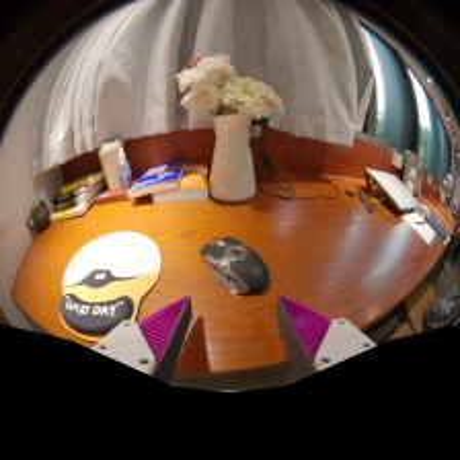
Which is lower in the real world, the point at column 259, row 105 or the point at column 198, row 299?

the point at column 198, row 299

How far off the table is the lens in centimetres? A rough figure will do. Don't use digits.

twenty-one centimetres

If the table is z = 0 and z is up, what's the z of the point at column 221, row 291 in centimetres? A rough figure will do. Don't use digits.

zero centimetres

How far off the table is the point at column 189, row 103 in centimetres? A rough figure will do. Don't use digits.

twenty-five centimetres

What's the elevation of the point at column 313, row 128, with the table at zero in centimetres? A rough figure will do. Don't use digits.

twenty centimetres

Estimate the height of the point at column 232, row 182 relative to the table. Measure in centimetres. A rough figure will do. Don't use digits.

five centimetres

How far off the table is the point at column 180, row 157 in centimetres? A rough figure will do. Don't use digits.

seven centimetres

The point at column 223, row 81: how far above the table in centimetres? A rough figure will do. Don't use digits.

thirty centimetres

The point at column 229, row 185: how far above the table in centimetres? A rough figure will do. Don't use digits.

four centimetres

